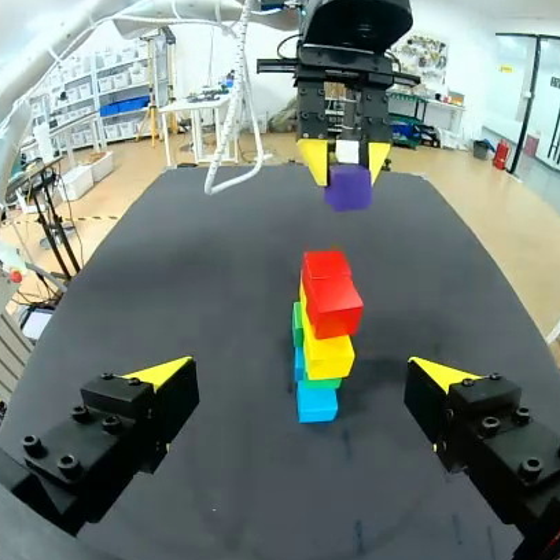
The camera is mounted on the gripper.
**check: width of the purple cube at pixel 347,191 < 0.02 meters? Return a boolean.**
False

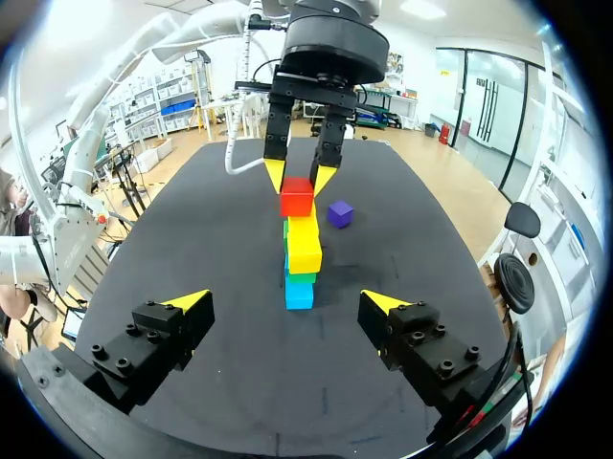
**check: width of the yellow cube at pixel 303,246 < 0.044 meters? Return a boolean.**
True

